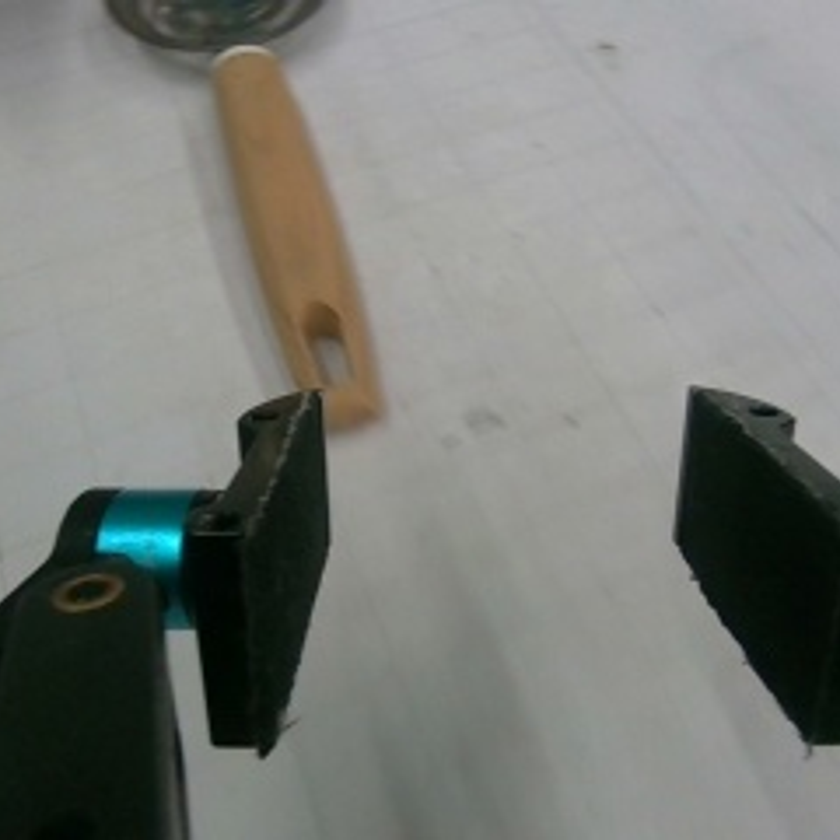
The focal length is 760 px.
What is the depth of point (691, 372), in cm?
18.6
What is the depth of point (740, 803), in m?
0.140
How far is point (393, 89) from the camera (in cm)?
24.0
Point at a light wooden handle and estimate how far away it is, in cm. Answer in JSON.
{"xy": [295, 236], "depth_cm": 18.7}
